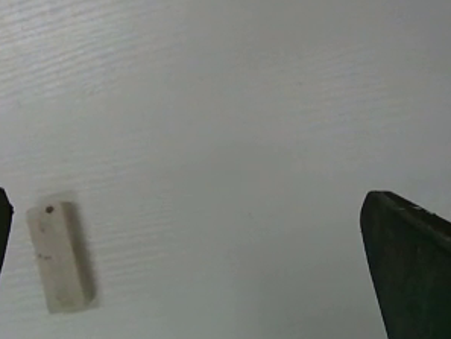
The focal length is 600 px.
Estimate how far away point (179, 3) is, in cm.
30.2
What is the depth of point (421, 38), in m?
0.284
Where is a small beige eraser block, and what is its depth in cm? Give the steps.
Location: (53, 224)
Endpoints: (48, 203), (74, 310)
Apparent span = sqrt((74 - 48)^2 + (310 - 203)^2) = 110 px
Physical span: about 5.5 cm
Depth = focal length * physical span / apparent span = 600 * 5.5 / 110 = 30.0 cm
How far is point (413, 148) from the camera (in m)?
0.282
